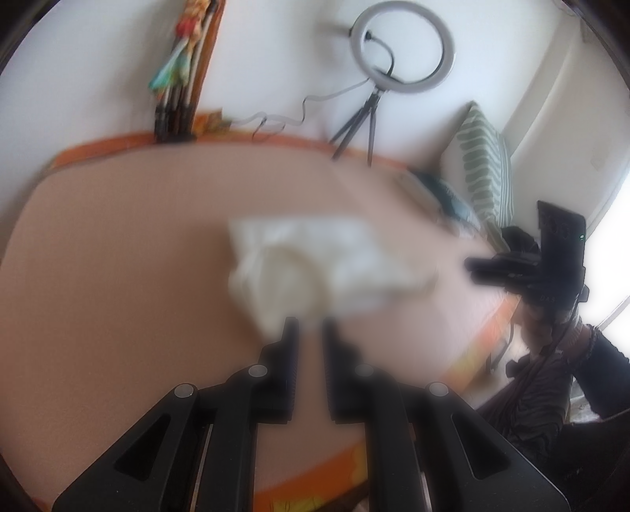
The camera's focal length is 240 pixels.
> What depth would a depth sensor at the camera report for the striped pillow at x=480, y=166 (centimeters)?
74.5 cm.
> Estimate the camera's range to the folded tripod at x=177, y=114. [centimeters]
35.2 cm.
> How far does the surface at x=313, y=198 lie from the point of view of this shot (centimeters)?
39.9 cm.
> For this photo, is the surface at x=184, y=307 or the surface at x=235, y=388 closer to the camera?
The surface at x=235, y=388.
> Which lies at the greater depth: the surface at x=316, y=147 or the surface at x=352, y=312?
The surface at x=316, y=147.
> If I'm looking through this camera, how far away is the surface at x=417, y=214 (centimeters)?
53.6 cm.
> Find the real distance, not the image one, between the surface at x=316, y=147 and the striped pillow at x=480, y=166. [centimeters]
70.1 cm.
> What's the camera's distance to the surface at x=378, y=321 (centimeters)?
28.1 cm.
